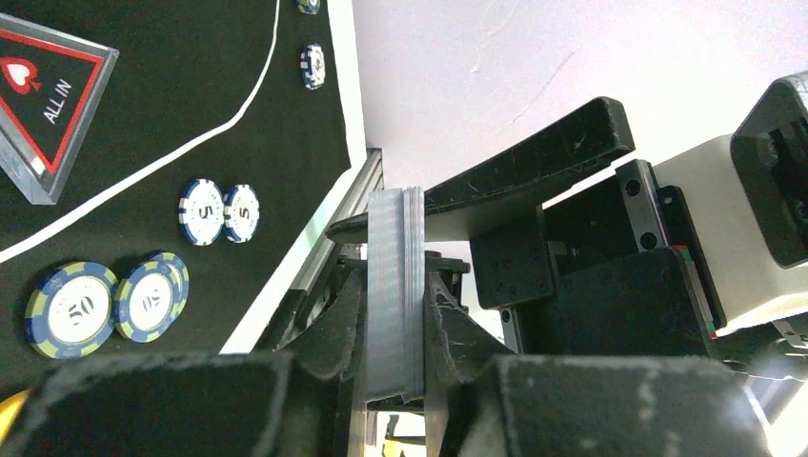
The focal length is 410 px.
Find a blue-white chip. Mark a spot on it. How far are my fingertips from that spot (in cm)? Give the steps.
Where the fingertips would meet: at (400, 278), depth ≈ 14.9 cm
Blue-white chip: at (69, 311), depth ≈ 16.3 cm
Ahead = object depth - fingertip depth = 16.3 - 14.9 = 1.4 cm
Right of the fingertips ≈ -13.3 cm
Down from the fingertips ≈ 1.5 cm
Total distance = √(ahead² + right² + down²) = √(1.4² + (-13.3)² + 1.5²) = 13.5 cm
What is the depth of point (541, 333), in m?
0.171
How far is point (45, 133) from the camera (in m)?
0.145
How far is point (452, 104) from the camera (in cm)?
65.6
